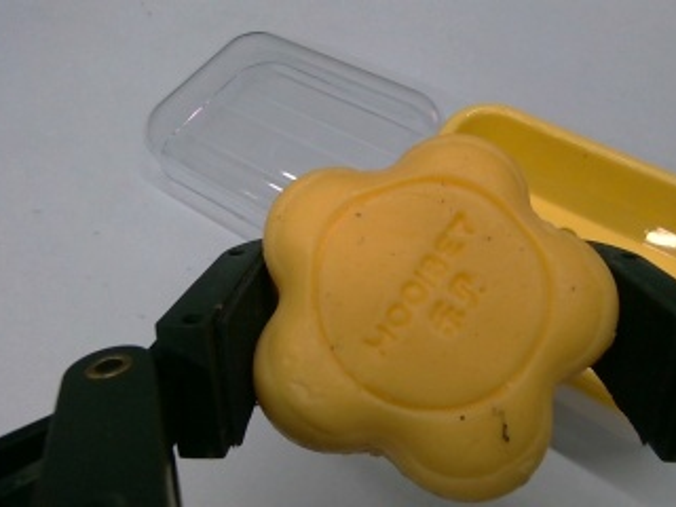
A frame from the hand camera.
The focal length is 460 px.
Q1. Looking at the flower-shaped yellow soap bar, how wide is it? (Unit: centimeters)
A1. 5.6 centimeters

Q2. For this image, determine the depth of the flower-shaped yellow soap bar. (Unit: centimeters)
A2. 6.9 centimeters

